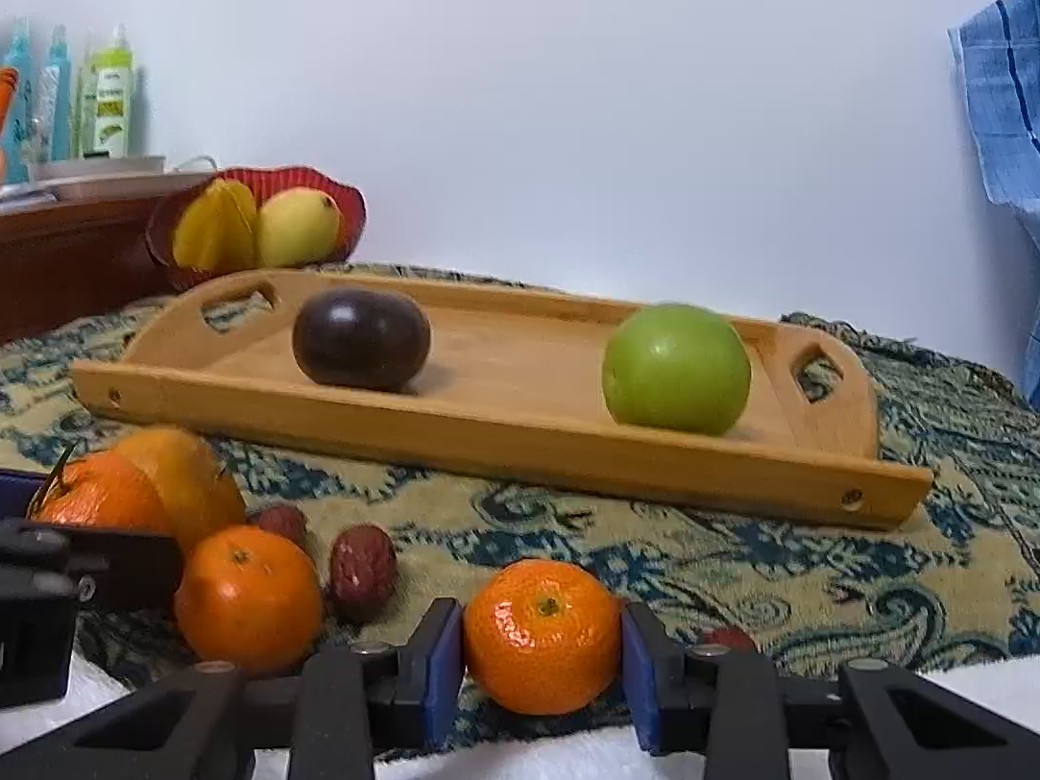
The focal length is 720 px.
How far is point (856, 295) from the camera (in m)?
0.76
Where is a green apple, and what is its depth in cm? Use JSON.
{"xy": [675, 365], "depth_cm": 26.9}
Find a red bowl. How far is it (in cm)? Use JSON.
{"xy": [157, 227], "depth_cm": 60.9}
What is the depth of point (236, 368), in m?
0.36
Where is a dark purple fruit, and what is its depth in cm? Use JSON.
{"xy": [366, 339], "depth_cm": 31.0}
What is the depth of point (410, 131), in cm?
79.2
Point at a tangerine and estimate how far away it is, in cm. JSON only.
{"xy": [542, 625], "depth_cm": 13.6}
